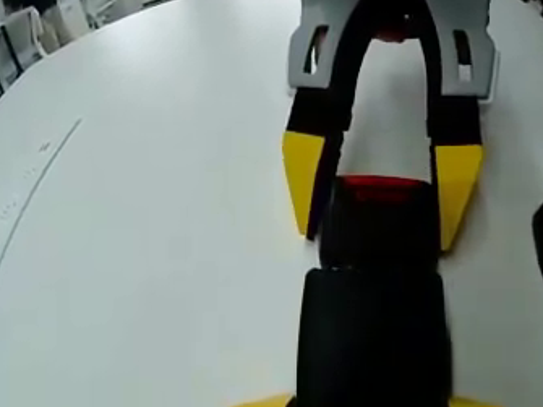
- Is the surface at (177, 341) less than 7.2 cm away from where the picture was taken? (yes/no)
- no
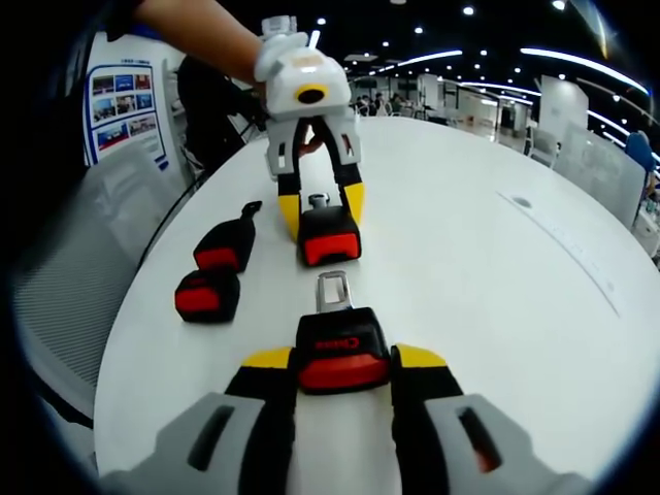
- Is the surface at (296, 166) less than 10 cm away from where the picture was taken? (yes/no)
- no
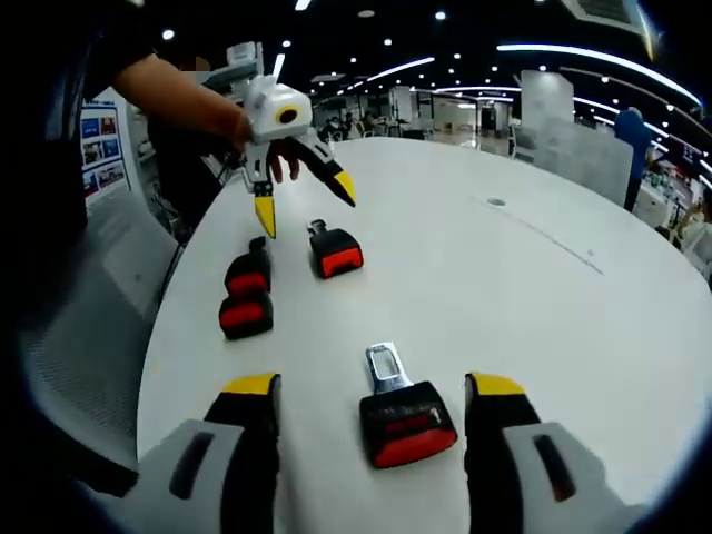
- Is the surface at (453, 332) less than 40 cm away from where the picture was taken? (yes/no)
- yes
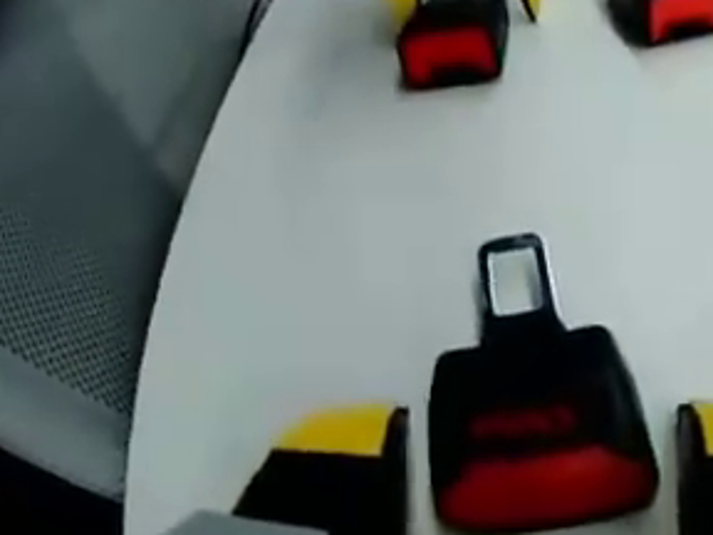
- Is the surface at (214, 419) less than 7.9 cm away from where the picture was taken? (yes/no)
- no
